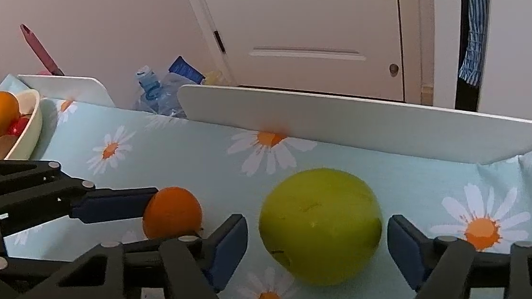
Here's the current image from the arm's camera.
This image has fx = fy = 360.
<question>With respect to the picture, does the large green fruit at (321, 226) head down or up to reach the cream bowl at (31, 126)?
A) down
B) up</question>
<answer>B) up</answer>
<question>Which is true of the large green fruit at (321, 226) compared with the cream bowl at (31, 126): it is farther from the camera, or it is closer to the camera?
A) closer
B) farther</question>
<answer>A) closer</answer>
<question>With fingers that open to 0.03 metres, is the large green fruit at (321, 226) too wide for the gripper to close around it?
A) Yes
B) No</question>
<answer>A) Yes</answer>
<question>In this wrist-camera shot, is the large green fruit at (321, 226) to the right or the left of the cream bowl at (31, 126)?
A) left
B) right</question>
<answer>B) right</answer>
